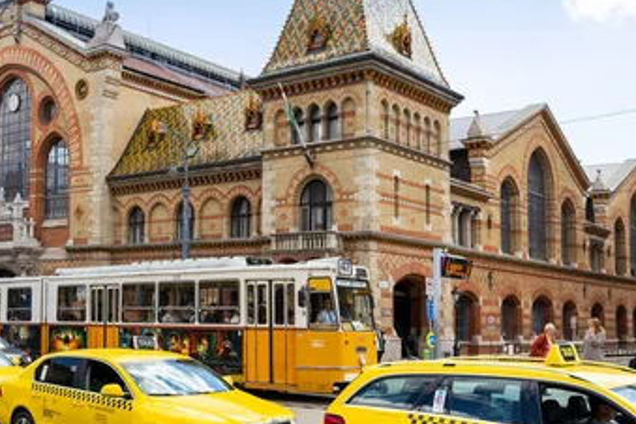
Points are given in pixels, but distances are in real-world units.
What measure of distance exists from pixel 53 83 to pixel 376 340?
88.4ft

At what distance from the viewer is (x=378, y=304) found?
98.6ft

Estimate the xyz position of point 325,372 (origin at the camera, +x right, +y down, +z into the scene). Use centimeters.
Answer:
(16, 347, 1939)

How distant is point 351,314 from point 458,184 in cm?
1760

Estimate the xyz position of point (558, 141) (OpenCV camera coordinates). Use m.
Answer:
(12.27, -3.61, 46.19)

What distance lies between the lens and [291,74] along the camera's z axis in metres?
31.7

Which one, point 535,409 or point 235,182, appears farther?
point 235,182

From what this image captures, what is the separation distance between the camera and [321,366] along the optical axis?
19.5 m

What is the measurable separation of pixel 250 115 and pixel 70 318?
1438 cm

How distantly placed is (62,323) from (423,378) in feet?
58.1

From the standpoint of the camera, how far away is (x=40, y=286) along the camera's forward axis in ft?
83.0

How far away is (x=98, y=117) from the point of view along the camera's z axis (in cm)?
3987

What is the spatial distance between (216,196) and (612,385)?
29.2 metres

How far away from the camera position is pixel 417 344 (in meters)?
32.9

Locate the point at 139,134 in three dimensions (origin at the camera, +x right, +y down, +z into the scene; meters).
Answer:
(-8.26, -3.61, 41.07)

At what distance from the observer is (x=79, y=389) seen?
1160cm

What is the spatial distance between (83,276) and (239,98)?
15.9 metres

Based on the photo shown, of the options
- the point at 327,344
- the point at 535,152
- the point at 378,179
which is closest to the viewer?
the point at 327,344

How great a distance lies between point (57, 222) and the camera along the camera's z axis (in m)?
41.7

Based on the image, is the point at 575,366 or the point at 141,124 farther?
the point at 141,124

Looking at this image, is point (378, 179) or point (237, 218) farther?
point (237, 218)

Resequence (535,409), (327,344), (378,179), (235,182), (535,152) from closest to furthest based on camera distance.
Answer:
(535,409)
(327,344)
(378,179)
(235,182)
(535,152)

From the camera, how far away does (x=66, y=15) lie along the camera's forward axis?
46.6 m
